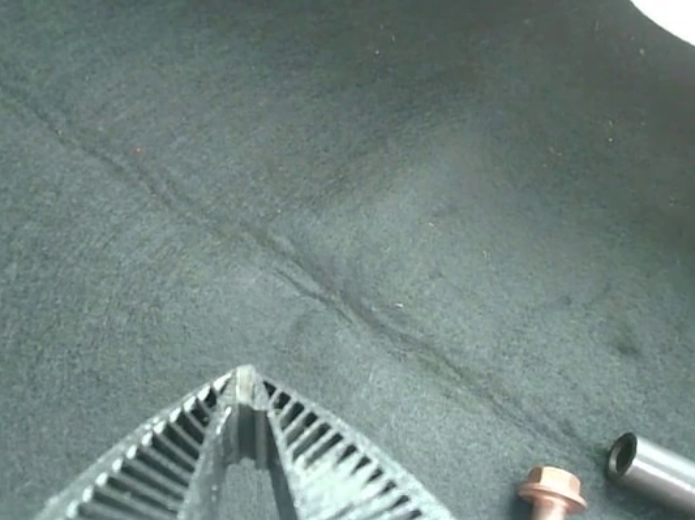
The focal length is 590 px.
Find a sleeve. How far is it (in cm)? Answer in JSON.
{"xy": [666, 478], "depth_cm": 19.5}
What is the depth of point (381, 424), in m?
0.201
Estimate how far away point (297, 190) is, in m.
0.248
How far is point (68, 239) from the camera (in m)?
0.214
